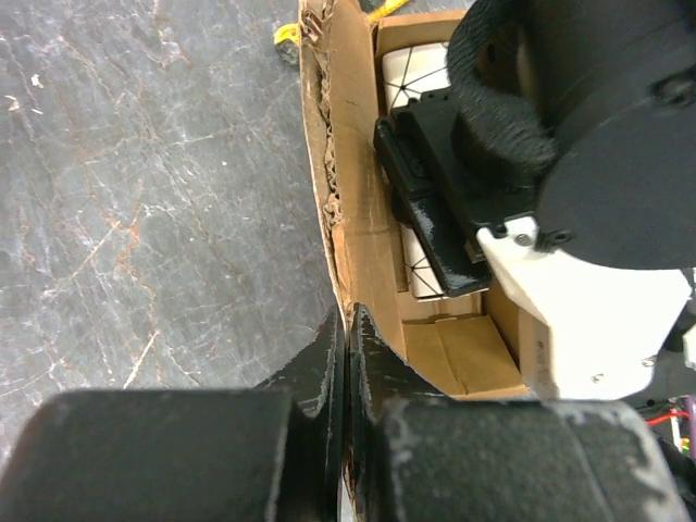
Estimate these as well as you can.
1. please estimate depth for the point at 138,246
32.5 cm.
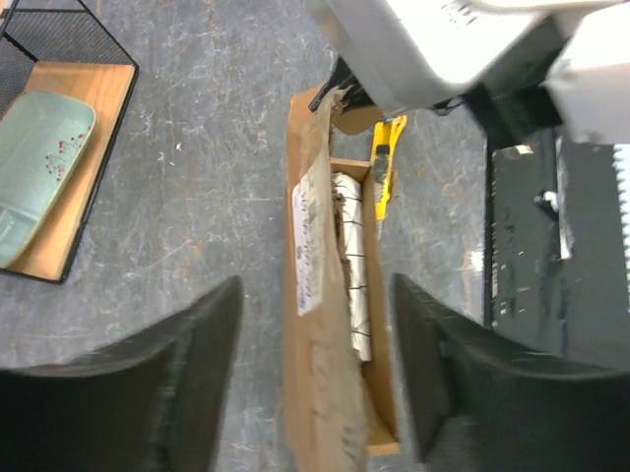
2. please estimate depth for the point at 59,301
43.1 cm.
